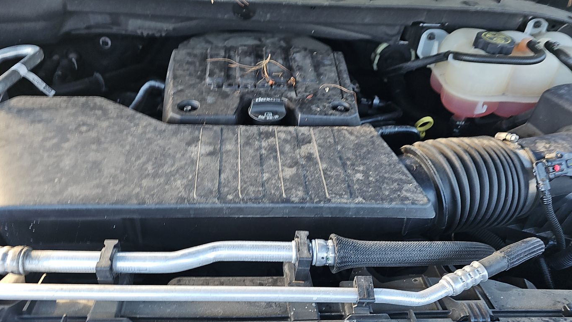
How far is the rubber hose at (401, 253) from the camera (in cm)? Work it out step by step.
Opposite edges: (334, 253), (492, 253)
Physical span ≈ 16.3 cm
Apparent span = 492 - 334 = 158 px
Focal length ≈ 440 px
Distance = focal length × physical span / apparent span = 440 × 16.3 / 158 = 45.4 cm
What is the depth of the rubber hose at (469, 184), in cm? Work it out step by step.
Opposite edges: (406, 166), (532, 166)
Physical span ≈ 17.6 cm
Apparent span = 532 - 406 = 126 px
Distance = focal length × physical span / apparent span = 440 × 17.6 / 126 = 61.5 cm
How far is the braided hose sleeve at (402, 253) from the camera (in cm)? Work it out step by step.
Opposite edges: (335, 253), (493, 248)
Physical span ≈ 16.2 cm
Apparent span = √((493 - 335)² + (253 - 248)²) = 158 px
Distance = focal length × physical span / apparent span = 440 × 16.2 / 158 = 45.1 cm
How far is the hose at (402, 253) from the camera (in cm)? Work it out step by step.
Opposite edges: (334, 252), (492, 252)
Physical span ≈ 16.2 cm
Apparent span = 492 - 334 = 158 px
Distance = focal length × physical span / apparent span = 440 × 16.2 / 158 = 45.1 cm
